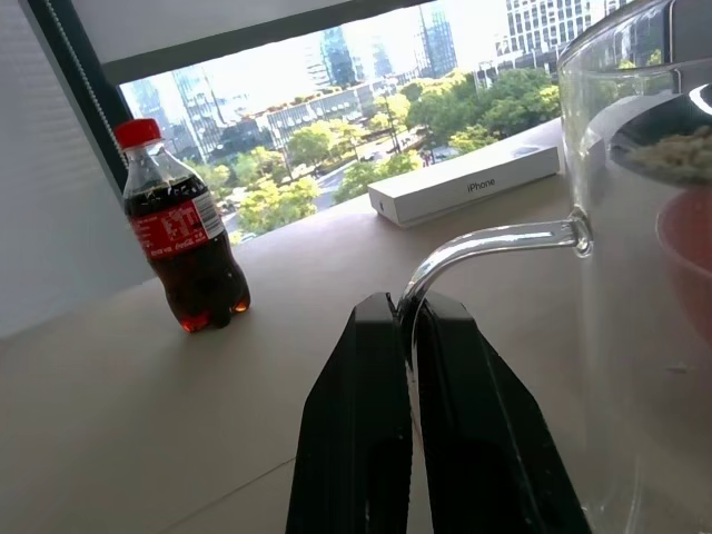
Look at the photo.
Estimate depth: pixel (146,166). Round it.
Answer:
Roughly 30 cm from the viewpoint.
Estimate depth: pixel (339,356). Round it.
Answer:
Roughly 8 cm from the viewpoint.
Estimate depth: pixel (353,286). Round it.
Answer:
Roughly 34 cm from the viewpoint.
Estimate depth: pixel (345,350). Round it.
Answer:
Roughly 8 cm from the viewpoint.
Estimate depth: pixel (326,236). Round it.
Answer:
Roughly 47 cm from the viewpoint.
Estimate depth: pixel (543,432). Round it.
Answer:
Roughly 6 cm from the viewpoint.
